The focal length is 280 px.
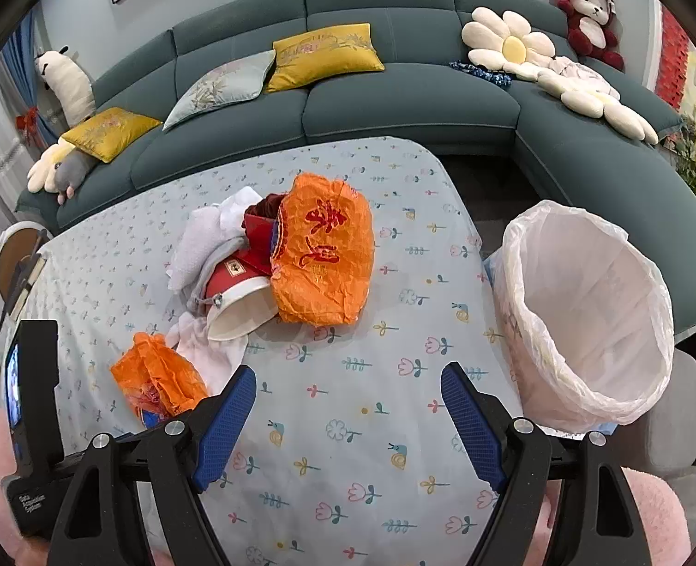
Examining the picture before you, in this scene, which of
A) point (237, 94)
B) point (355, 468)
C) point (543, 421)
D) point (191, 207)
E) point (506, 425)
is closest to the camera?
point (506, 425)

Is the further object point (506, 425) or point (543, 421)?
point (543, 421)

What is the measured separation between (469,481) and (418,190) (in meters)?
0.32

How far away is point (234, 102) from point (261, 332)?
933 mm

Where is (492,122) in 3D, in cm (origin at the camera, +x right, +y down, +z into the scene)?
(44.8, -50.6, 70.8)

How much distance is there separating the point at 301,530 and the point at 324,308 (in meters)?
0.18

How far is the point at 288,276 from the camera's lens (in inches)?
9.42

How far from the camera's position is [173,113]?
2.663ft

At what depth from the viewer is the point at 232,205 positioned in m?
0.34

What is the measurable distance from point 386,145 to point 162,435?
468mm

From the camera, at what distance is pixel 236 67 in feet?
2.67

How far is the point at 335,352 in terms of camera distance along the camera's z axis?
0.24 m

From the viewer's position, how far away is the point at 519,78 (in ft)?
2.59

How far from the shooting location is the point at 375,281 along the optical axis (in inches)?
10.81

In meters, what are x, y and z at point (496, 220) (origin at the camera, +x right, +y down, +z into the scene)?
(0.520, -0.225, 0.896)

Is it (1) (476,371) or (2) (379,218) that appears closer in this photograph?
(1) (476,371)

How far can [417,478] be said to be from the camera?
169 millimetres

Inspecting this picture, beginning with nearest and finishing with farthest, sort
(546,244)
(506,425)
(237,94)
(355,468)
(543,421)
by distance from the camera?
1. (506,425)
2. (355,468)
3. (543,421)
4. (546,244)
5. (237,94)

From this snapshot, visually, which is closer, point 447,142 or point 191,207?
point 191,207

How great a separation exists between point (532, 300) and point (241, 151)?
2.828ft

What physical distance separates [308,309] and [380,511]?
0.560ft

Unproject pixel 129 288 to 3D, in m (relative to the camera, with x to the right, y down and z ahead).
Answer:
(-0.314, 0.004, 0.324)

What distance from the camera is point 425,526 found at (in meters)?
0.14
